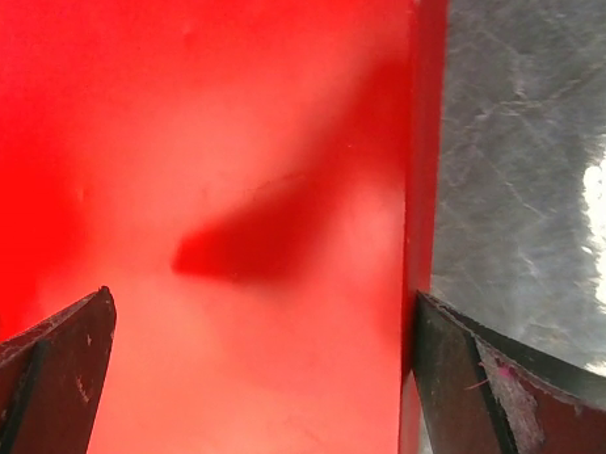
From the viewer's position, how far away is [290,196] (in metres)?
0.130

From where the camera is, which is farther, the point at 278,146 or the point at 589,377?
the point at 278,146

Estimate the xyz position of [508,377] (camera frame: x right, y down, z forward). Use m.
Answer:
(0.035, 0.026, 0.090)

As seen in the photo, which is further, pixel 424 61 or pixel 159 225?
pixel 159 225

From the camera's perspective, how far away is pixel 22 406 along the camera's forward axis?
0.089 metres

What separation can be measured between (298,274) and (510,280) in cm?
9.4

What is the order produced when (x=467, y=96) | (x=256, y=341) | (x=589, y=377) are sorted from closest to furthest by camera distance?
(x=589, y=377) → (x=256, y=341) → (x=467, y=96)

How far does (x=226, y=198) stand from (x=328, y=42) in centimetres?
4.7

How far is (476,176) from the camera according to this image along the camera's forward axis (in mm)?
183

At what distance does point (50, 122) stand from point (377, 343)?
11.5 cm

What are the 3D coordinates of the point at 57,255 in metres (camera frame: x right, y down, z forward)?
(-0.083, 0.009, 0.167)

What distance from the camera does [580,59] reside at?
0.529ft

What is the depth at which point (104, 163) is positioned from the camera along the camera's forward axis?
0.481 feet

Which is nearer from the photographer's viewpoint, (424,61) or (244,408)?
(424,61)

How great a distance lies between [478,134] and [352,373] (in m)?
0.093

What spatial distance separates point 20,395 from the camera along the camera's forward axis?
0.088m

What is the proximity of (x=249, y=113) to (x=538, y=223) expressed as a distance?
0.111 m

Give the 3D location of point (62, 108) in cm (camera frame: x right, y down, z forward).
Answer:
(-7.1, -3.5, 14.7)

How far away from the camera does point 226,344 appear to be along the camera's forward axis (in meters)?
0.151

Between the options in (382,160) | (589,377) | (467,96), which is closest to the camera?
(589,377)

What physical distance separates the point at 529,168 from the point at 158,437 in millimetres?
157

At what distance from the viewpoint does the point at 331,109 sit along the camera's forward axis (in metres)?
0.120

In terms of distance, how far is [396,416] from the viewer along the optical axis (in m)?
0.139
